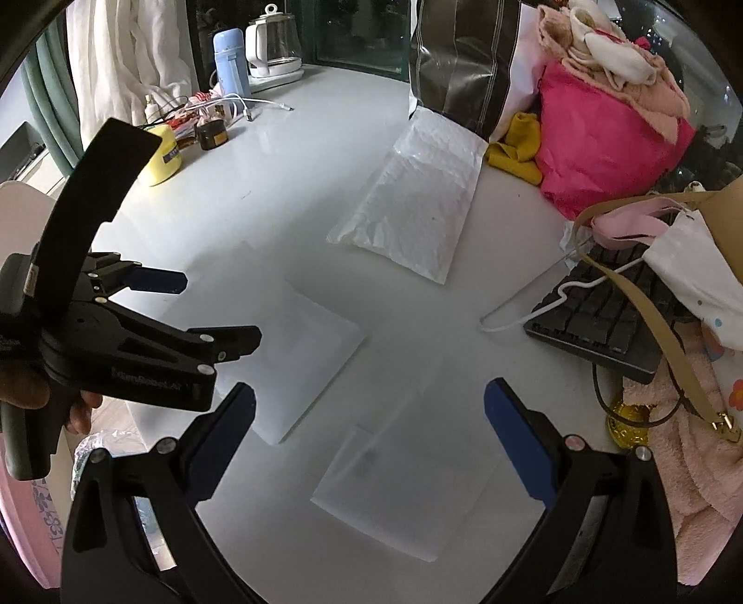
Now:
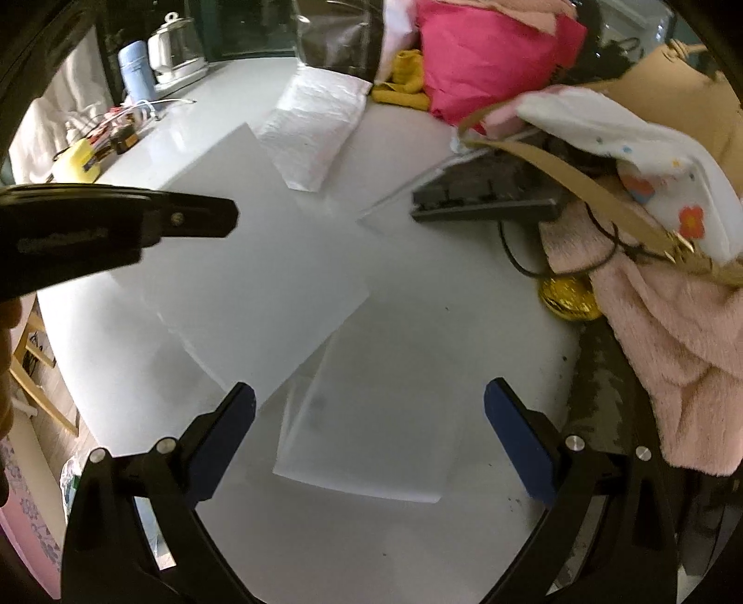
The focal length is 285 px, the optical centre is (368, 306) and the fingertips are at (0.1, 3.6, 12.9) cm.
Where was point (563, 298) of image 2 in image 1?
[622, 426]
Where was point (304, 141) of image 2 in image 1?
[431, 215]
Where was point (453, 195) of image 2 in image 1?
[571, 329]
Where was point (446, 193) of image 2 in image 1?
[565, 325]
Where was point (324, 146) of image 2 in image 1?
[450, 224]
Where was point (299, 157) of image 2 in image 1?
[427, 235]
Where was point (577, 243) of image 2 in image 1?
[651, 384]
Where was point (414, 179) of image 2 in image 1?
[530, 284]
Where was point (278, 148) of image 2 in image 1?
[404, 217]
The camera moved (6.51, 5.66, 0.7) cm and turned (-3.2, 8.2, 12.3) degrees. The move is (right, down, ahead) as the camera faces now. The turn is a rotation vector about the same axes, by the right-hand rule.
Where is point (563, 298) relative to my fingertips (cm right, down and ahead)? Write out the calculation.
Match in image 1: (622, 426)
Lens distortion: too large to triangulate
Depth ≈ 18.8 cm
Right of the camera ≈ 15.5 cm
Down from the camera ≈ -0.7 cm
From the fingertips = (right, down, depth) - fingertips = (15.5, -0.7, 18.8) - (0.1, 3.6, 12.9) = (15.4, -4.3, 5.9) cm
Between the fingers? no
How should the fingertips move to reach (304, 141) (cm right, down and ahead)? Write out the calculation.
Match in image 1: (431, 215)
Lens distortion: too large to triangulate
Depth ≈ 24.4 cm
Right of the camera ≈ -6.4 cm
Down from the camera ≈ -16.4 cm
From the fingertips = (right, down, depth) - fingertips = (-6.4, -16.4, 24.4) - (0.1, 3.6, 12.9) = (-6.5, -20.0, 11.5) cm
Between the fingers? no
